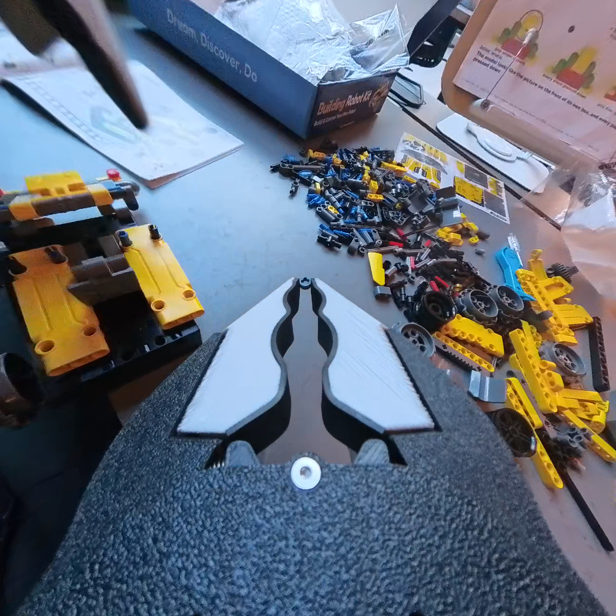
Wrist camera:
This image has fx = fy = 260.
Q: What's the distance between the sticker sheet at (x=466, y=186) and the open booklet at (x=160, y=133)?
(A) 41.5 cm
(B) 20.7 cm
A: A
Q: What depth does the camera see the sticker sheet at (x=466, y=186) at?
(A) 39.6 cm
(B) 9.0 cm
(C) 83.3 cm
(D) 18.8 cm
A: A
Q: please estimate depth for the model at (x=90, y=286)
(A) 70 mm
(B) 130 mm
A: B
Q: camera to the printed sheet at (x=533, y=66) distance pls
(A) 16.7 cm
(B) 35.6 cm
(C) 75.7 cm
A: B
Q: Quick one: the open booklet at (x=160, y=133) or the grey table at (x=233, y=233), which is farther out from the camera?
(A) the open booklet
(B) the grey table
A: A
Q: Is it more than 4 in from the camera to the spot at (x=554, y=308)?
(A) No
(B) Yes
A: B
